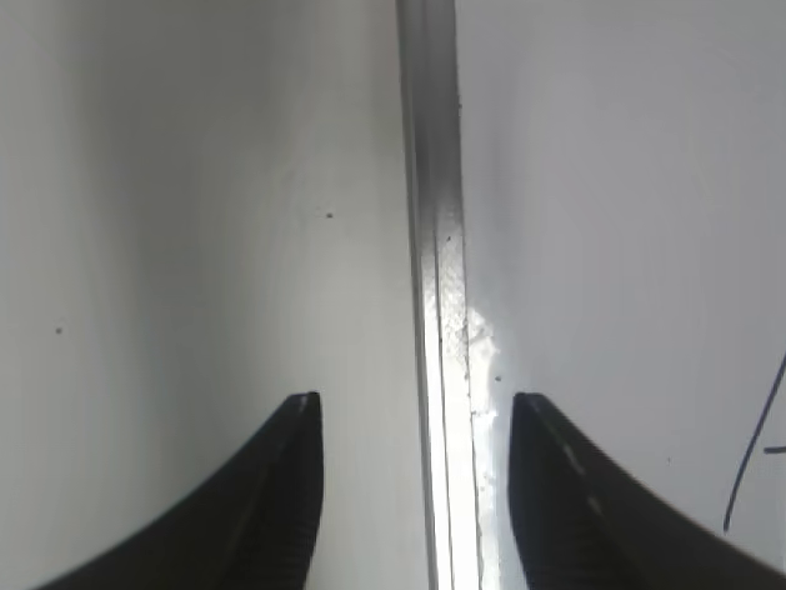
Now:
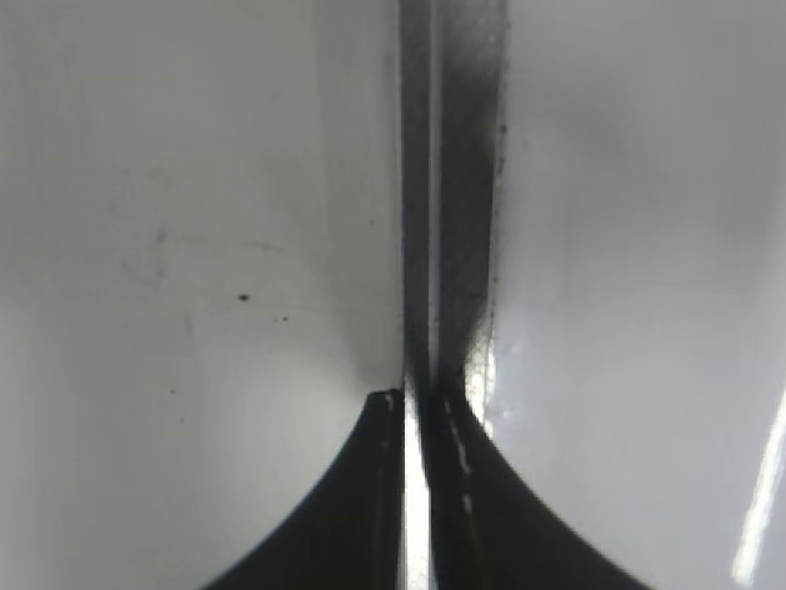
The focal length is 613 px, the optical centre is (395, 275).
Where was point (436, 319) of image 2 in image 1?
[417, 208]
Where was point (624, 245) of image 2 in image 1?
[502, 164]
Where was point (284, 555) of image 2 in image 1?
on the gripper
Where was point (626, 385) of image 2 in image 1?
[515, 241]
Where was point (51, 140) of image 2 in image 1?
[235, 128]
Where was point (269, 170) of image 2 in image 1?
[334, 138]
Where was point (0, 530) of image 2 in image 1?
[174, 362]
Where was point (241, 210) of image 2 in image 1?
[321, 159]
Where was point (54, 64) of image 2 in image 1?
[240, 93]
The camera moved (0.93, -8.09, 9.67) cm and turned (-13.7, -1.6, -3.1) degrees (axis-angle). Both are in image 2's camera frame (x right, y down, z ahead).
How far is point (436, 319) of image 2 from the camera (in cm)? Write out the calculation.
In image 1: (417, 208)
Lens distortion: small
With the camera's turn undone = (417, 208) rotated by (13.7, 1.6, 3.1) degrees = (444, 54)
Disparity in y = 54 - 319 = -265 px
Pixels from centre = 54 - 275 = -221 px
Depth = (focal length × move down - pixels from centre × move ahead) / disparity = (613 × (-8.09) - (-221) × 9.67) / (-265) = (-4959.17 - (-2137.07)) / (-265) = -2822.1 / (-265) = 10.6 cm
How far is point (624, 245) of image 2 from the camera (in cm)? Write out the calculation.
In image 1: (502, 164)
Lens distortion: small
With the camera's turn undone = (502, 164) rotated by (13.7, 1.6, 3.1) degrees = (539, 9)
Disparity in y = 9 - 245 = -236 px
Pixels from centre = 9 - 275 = -266 px
Depth = (focal length × move down - pixels from centre × move ahead) / disparity = (613 × (-8.09) - (-266) × 9.67) / (-236) = (-4959.17 - (-2572.22)) / (-236) = -2386.95 / (-236) = 10.1 cm
